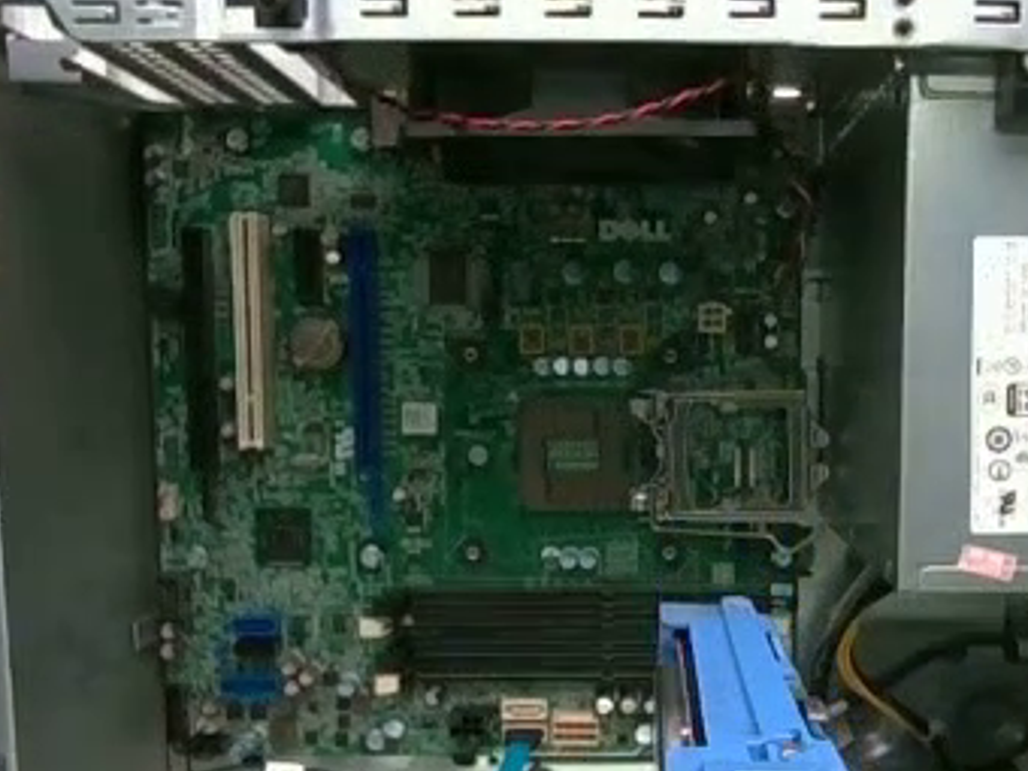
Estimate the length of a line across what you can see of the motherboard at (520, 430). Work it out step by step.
Physical size: about 24.2 cm
Endpoints: (160, 444), (809, 420)
Size in pixels = sqrt((809 - 160)^2 + (444 - 420)^2) = 649 px
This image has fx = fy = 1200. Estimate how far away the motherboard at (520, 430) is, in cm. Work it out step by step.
Distance from the camera = focal length * physical size / size in pixels = 1200 * 24.2 / 649 = 44.7 cm
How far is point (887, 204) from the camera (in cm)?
33.1
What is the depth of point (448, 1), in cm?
28.4
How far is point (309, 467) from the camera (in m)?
0.447
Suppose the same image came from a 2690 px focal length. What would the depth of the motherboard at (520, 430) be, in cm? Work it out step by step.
Distance from the camera = focal length * physical size / size in pixels = 2690 * 24.2 / 649 = 100.3 cm
